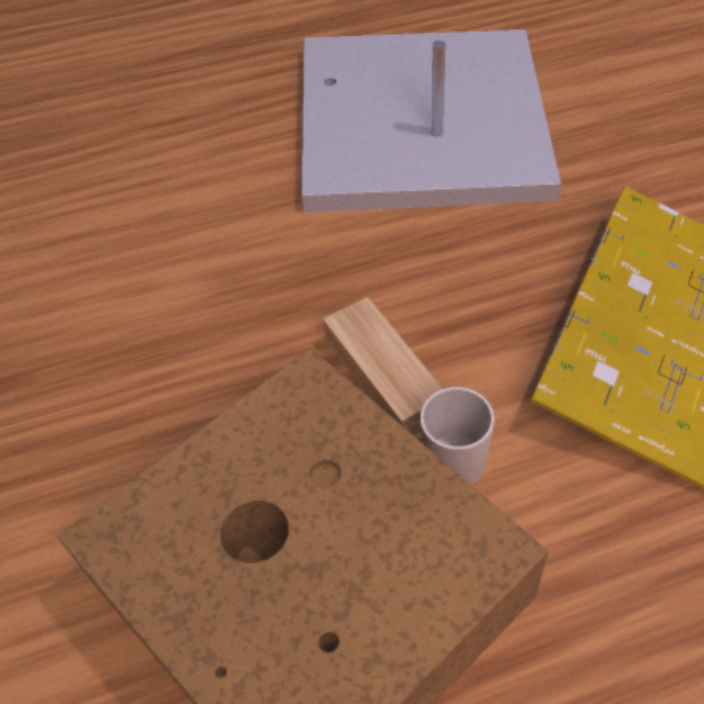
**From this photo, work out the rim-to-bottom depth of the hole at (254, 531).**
approximately 35 millimeters

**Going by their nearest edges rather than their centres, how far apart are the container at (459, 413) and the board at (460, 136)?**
approximately 163 millimeters

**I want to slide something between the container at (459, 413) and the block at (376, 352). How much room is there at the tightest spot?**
approximately 7 millimeters

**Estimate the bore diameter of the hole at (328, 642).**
approximately 8 millimeters

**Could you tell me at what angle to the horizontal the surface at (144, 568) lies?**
approximately 0°

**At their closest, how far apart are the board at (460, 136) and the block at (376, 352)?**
approximately 86 millimeters

